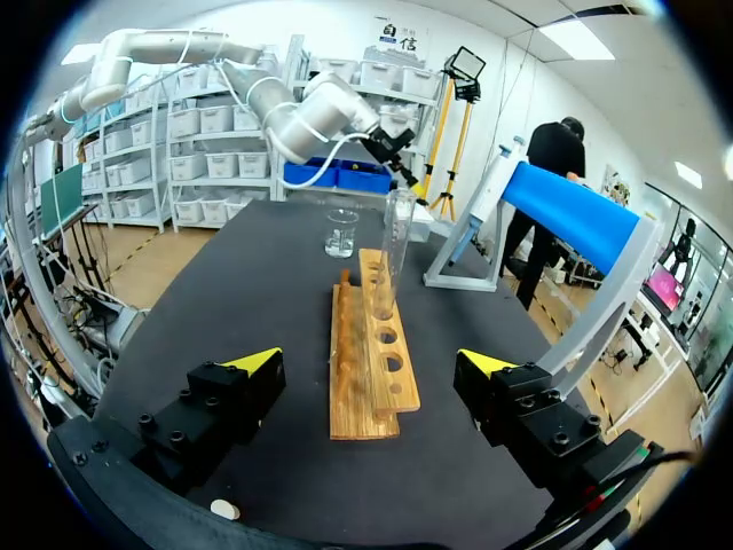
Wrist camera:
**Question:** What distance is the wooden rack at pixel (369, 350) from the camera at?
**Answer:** ~7.9 inches

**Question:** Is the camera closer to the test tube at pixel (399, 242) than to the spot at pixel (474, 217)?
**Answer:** yes

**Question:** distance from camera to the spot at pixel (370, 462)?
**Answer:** ~7.0 inches

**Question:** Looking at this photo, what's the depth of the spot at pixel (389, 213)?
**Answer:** ~7.2 inches

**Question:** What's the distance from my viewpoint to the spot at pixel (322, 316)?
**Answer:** ~13.5 inches

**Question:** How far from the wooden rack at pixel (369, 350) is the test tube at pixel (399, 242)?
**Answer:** ~3.7 inches

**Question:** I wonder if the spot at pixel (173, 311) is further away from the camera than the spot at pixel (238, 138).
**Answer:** no

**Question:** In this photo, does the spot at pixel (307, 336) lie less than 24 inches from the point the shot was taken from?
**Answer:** yes

